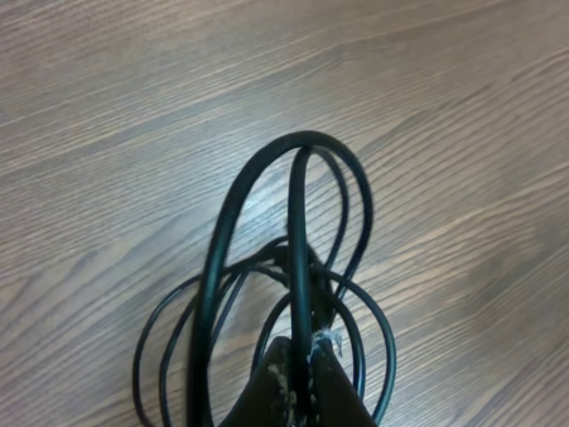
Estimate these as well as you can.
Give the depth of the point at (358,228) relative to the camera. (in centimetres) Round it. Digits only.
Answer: 40
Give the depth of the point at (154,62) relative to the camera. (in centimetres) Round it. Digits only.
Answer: 41
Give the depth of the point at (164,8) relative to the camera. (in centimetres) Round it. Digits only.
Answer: 42
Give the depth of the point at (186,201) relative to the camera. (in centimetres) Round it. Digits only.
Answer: 38
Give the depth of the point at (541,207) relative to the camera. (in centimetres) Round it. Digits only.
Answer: 44
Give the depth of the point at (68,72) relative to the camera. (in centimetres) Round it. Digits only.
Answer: 39
